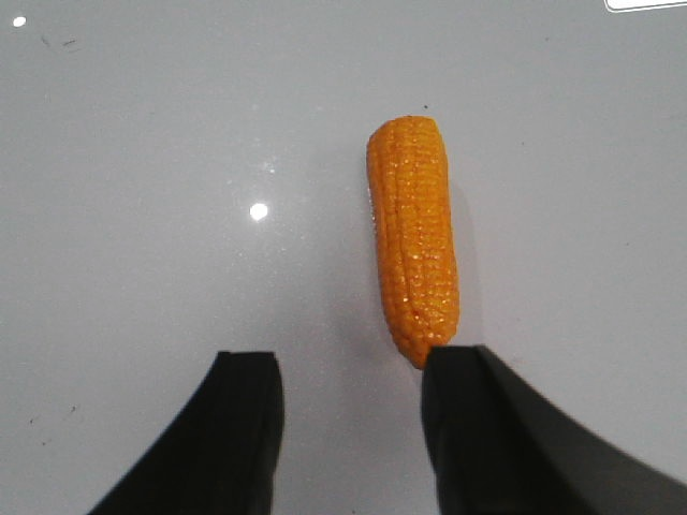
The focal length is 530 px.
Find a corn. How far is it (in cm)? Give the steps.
Position in the image: (406, 152)
Edges: (377, 246), (452, 238)
Size in pixels = √((452 − 377)² + (246 − 238)²) = 75 px
True size ≈ 3.7 cm
Distance from the camera = focal length × true size ÷ size in pixels = 530 × 3.7 ÷ 75 = 26.1 cm
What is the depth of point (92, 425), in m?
0.276
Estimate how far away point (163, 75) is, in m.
0.380
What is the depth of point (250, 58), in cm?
37.7
